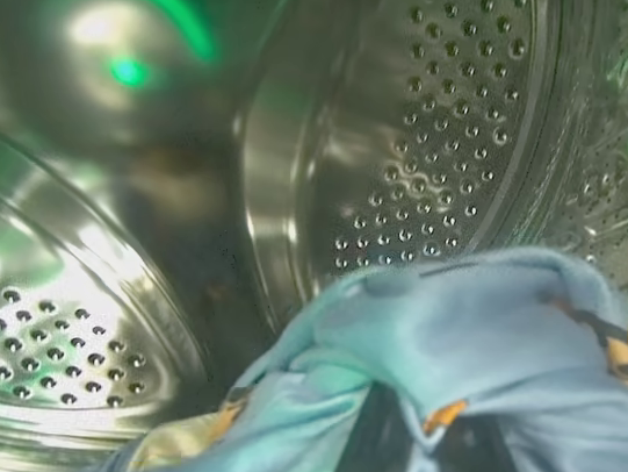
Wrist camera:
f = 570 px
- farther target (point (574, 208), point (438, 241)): Point (438, 241)
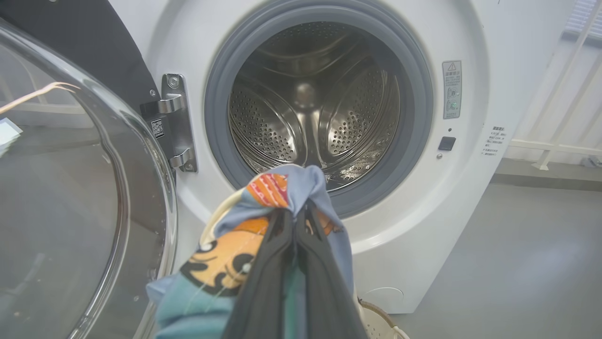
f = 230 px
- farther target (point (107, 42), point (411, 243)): Point (411, 243)
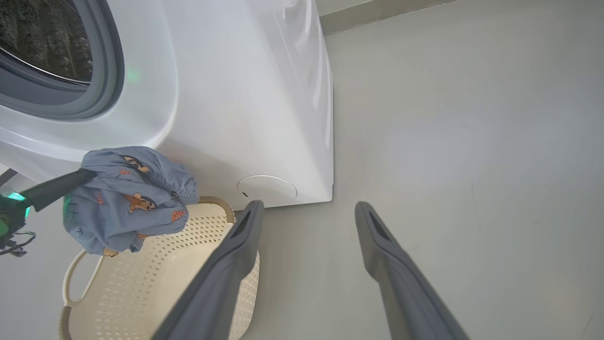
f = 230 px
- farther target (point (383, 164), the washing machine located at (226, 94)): Point (383, 164)
